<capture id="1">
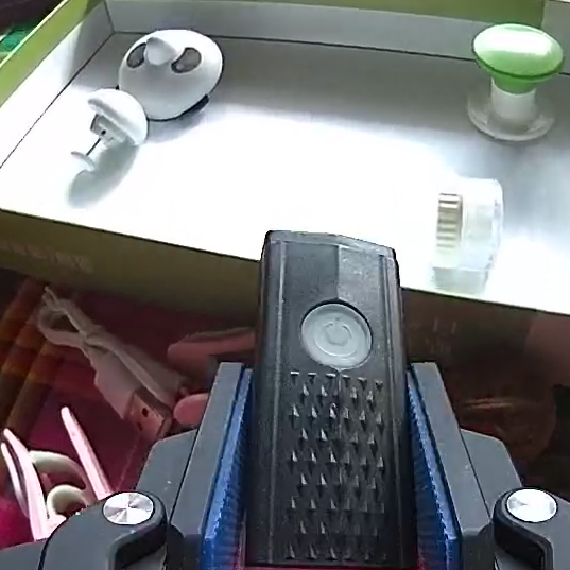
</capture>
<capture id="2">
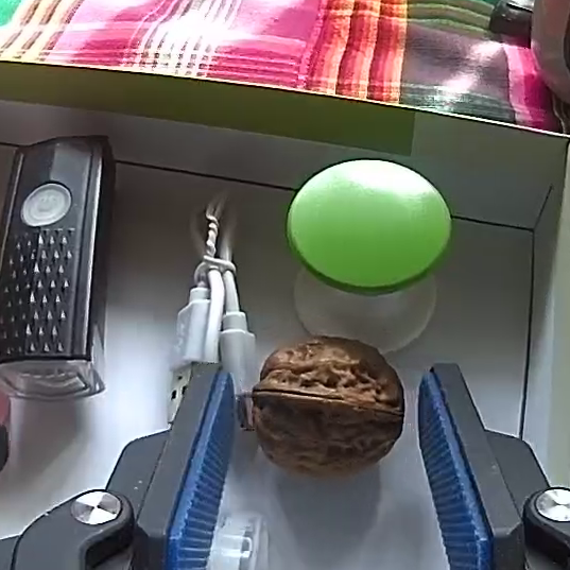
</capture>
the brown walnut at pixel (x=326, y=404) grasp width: 2.9 centimeters
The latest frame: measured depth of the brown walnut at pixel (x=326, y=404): 11.3 centimeters
